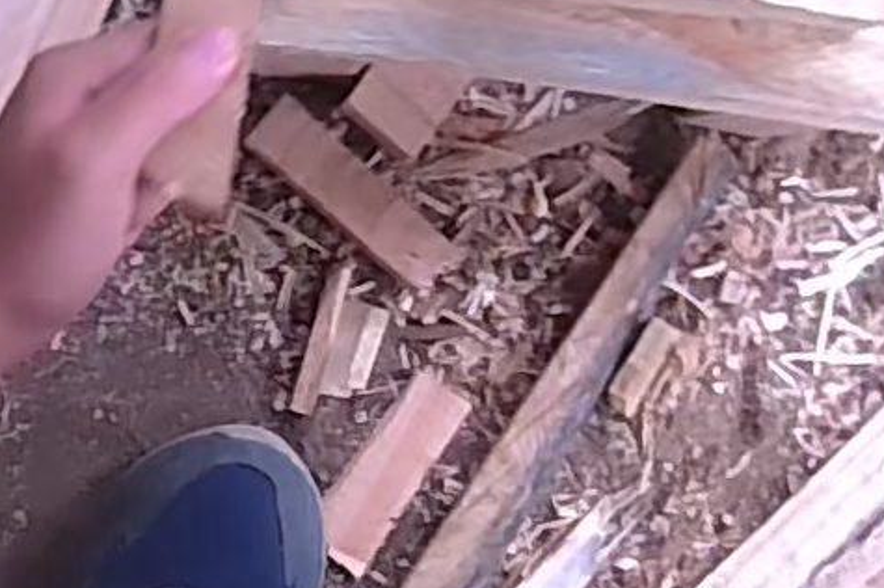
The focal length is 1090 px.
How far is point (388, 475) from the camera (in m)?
0.54
